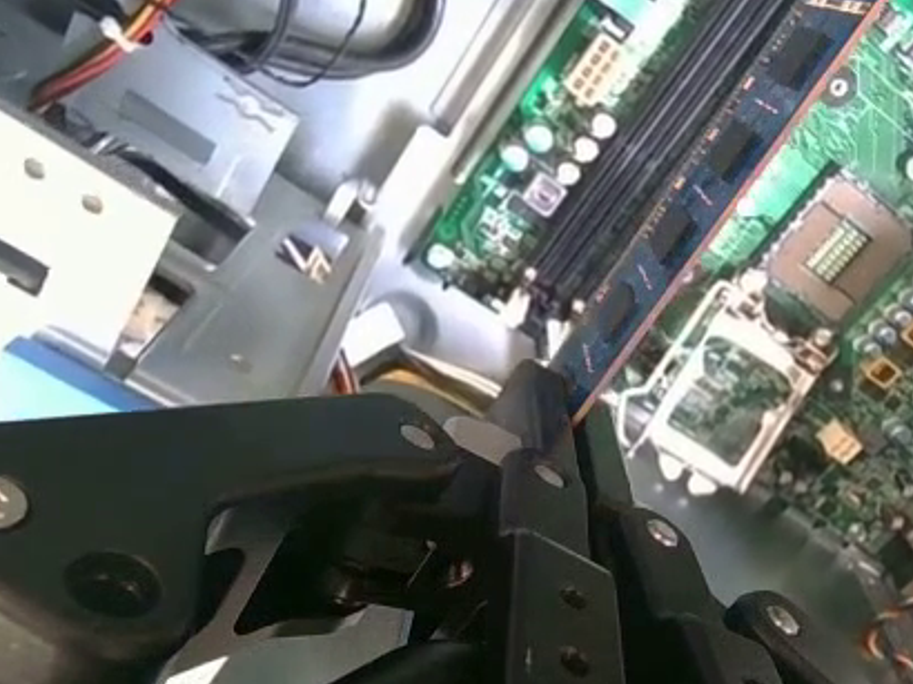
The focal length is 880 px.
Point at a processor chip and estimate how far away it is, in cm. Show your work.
Location: (847, 241)
Opposite edges: (799, 297), (880, 203)
Size in pixels = sqrt((880 - 799)**2 + (297 - 203)**2) = 124 px
Real size ~ 4.0 cm
Distance = focal length * real size / size in pixels = 880 * 4.0 / 124 = 28.4 cm
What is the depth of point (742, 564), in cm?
29.8
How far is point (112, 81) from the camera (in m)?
0.23
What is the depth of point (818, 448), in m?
0.34
